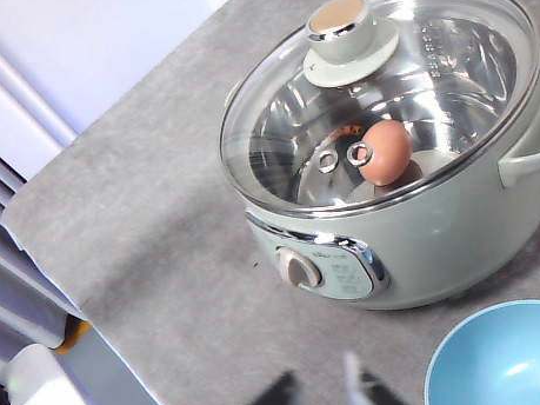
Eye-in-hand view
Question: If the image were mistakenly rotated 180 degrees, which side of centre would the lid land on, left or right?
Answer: left

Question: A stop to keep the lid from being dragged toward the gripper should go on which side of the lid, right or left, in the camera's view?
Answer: left

